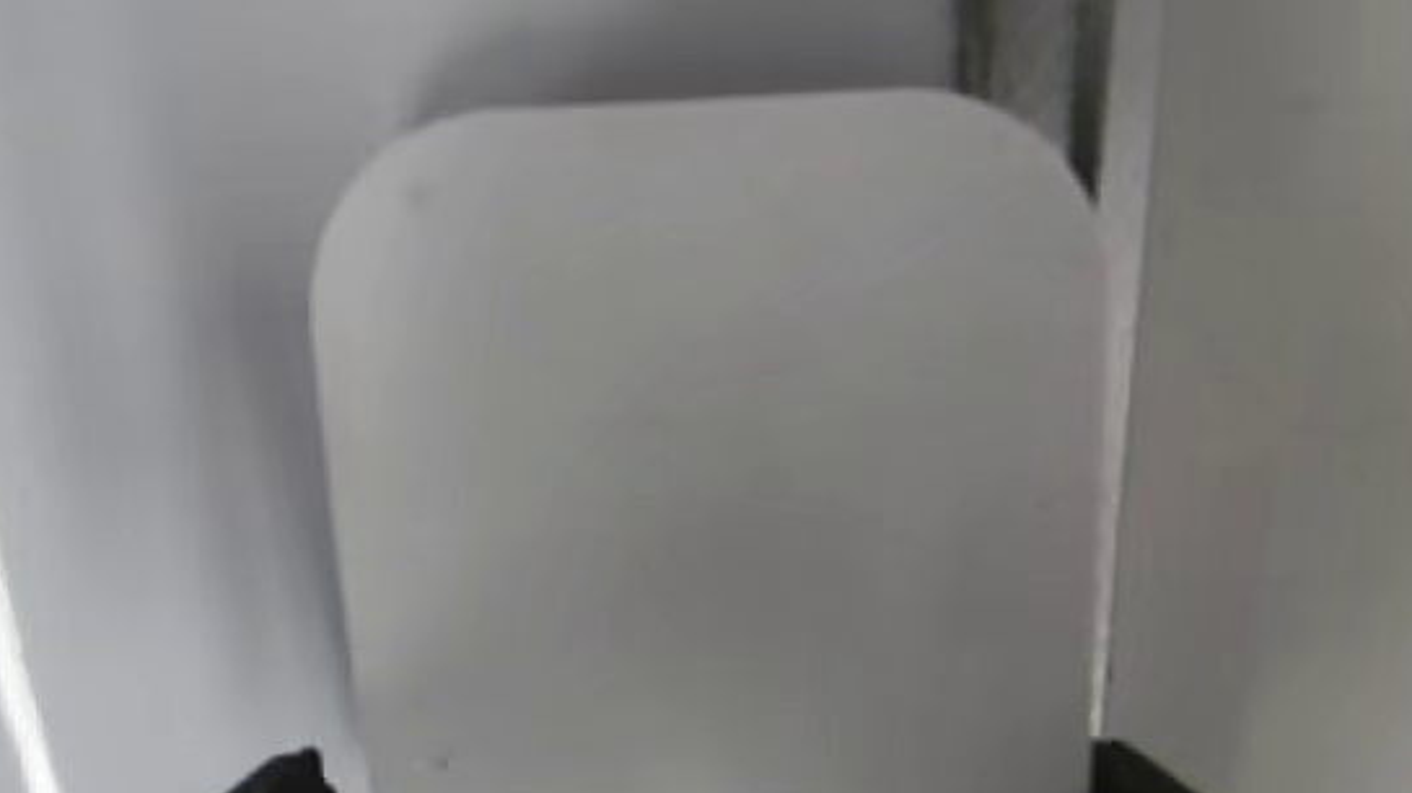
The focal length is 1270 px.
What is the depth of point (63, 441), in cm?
13.4
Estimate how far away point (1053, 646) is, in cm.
10.1
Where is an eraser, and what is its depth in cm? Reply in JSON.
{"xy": [711, 638], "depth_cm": 10.0}
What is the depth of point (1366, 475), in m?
0.140
